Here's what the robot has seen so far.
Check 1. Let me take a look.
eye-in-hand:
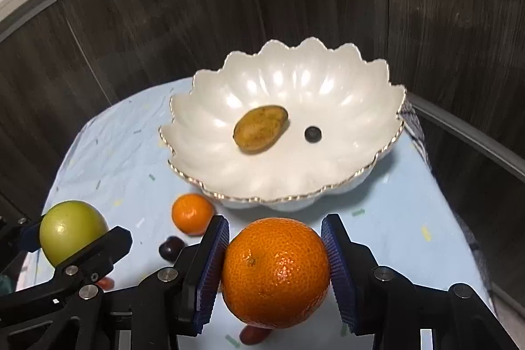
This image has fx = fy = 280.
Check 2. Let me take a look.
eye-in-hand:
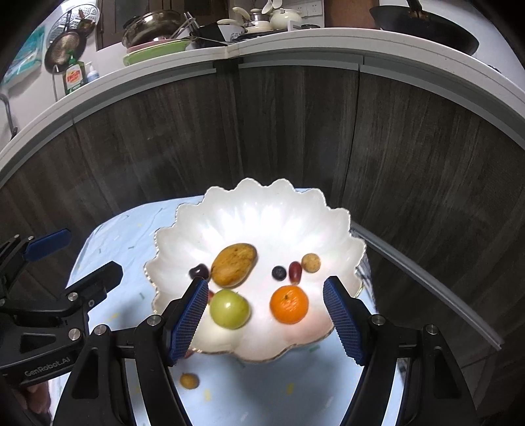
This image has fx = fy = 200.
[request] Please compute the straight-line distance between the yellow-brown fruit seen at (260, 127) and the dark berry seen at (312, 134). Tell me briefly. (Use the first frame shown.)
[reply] Approximately 63 mm.
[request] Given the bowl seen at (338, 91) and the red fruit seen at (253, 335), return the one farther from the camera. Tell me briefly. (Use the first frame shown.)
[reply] the bowl
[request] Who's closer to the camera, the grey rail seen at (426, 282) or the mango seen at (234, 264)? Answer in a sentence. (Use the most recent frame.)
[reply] It looks like the mango is nearer.
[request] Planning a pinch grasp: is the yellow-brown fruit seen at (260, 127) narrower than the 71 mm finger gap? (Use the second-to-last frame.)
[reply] Yes.
